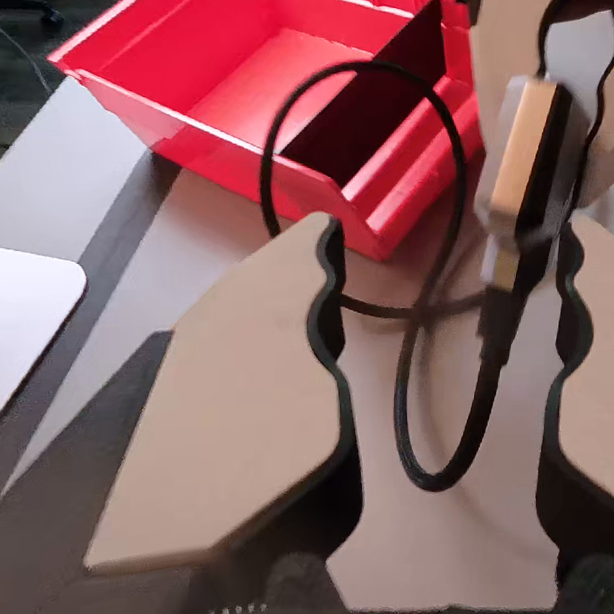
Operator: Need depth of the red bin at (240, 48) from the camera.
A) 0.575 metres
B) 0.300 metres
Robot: A
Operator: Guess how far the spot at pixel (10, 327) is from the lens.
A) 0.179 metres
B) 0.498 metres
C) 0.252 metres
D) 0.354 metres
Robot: B
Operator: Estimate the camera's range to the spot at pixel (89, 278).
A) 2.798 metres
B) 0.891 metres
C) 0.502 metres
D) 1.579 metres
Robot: C
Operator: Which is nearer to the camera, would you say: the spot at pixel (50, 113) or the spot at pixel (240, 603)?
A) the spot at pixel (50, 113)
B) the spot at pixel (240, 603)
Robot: B
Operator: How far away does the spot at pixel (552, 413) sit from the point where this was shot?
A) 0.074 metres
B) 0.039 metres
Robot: A
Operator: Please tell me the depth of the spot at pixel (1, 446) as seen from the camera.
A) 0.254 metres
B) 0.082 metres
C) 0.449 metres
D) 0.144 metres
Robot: C
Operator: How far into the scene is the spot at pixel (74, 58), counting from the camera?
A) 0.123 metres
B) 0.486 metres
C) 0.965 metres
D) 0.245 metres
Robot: B
